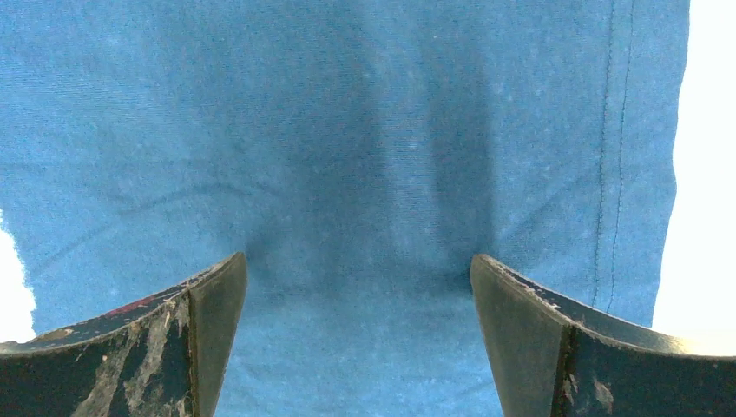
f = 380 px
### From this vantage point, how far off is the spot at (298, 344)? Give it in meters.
The spot at (298, 344) sits about 0.163 m away.

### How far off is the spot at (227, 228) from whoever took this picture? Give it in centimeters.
Somewhere near 15.2 cm.

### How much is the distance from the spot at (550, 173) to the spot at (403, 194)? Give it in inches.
The distance is about 2.2 in.

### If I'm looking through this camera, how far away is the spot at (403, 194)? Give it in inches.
Maybe 5.7 in.

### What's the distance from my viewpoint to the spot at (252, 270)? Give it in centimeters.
15.6 cm, roughly.

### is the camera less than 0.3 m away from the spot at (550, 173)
yes

